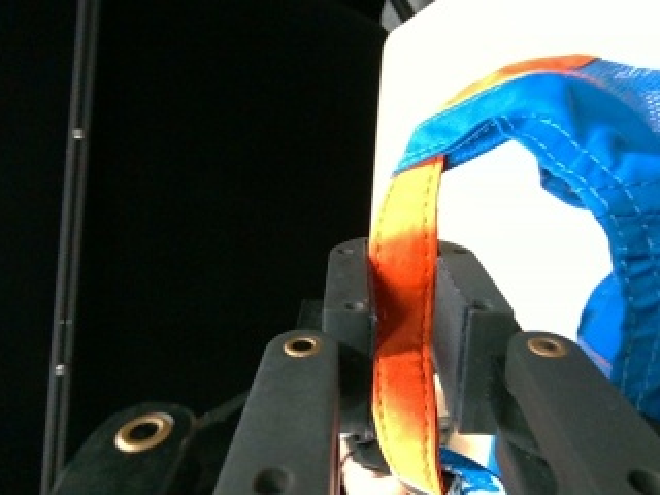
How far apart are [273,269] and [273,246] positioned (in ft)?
0.20

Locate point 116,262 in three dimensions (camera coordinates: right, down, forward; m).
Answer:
(-0.484, 0.035, 1.051)

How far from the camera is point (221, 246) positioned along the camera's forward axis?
1158 mm

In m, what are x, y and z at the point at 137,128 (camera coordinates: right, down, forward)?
(-0.444, -0.275, 1.063)

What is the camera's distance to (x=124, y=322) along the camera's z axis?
3.490 ft

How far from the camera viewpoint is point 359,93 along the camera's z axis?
4.333 ft

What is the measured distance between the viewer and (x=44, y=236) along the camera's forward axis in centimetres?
98.1

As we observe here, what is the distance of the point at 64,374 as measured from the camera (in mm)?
992

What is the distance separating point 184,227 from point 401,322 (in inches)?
42.61

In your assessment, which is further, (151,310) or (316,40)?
(316,40)

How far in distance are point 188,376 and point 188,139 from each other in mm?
586

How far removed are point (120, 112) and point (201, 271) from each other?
40.9 centimetres

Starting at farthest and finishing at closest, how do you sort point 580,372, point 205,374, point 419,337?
point 205,374 > point 419,337 > point 580,372

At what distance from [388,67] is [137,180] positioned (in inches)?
27.26

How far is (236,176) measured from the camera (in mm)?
1166

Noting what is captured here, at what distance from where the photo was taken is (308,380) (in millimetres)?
65

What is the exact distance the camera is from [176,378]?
3.694 ft

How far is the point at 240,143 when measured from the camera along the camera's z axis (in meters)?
1.17

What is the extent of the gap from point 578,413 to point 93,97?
1.17m

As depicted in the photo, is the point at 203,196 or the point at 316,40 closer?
the point at 203,196

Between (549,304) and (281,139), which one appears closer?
(549,304)

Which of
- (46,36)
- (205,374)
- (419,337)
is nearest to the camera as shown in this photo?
(419,337)

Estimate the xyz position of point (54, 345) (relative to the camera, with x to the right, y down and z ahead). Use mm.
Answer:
(-583, 208, 986)
